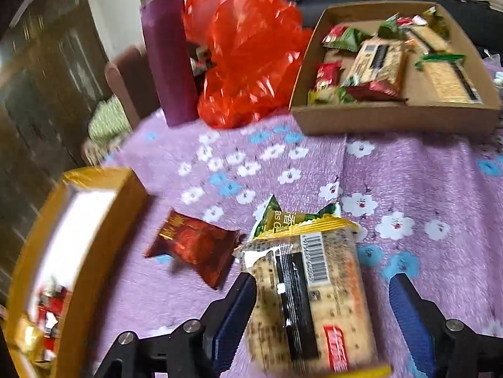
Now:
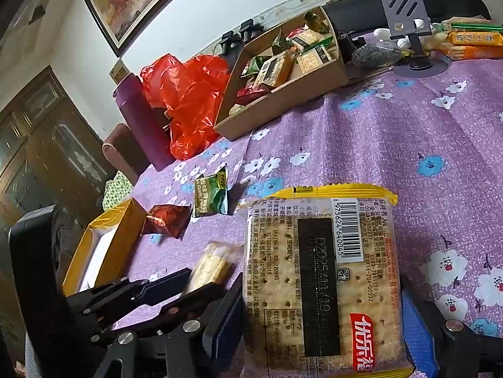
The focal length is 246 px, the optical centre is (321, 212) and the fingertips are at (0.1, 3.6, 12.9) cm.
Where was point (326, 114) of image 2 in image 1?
[473, 176]
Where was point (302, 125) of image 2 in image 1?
[432, 169]
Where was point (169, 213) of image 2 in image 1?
[204, 241]
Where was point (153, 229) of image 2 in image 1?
[167, 252]
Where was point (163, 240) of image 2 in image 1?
[181, 269]
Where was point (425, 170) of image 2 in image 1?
out of view
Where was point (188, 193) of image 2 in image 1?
[225, 196]
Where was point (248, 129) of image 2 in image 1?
[336, 130]
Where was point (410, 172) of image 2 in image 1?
out of view
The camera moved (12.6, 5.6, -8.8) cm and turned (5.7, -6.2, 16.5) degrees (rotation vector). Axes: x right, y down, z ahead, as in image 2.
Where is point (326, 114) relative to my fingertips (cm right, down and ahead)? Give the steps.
Same point in image 1: (473, 176)
Lens distortion: too large to triangulate
Depth ~ 25.6 cm
Right of the camera ~ 0.6 cm
Down from the camera ~ -10.8 cm
From the fingertips = (right, down, depth) - fingertips = (0.6, -10.8, 25.6) - (0.1, 3.6, 12.9) = (0.5, -14.4, 12.7) cm
If I closed now, would that point be between the fingertips? no
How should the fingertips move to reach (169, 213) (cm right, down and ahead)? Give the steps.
Same point in image 1: (204, 241)
Lens distortion: too large to triangulate
Depth ~ 25.2 cm
Right of the camera ~ -18.0 cm
Down from the camera ~ 0.1 cm
From the fingertips = (right, down, depth) - fingertips = (-18.0, 0.1, 25.2) - (0.1, 3.6, 12.9) = (-18.1, -3.5, 12.3) cm
If I closed now, would that point be between the fingertips? no
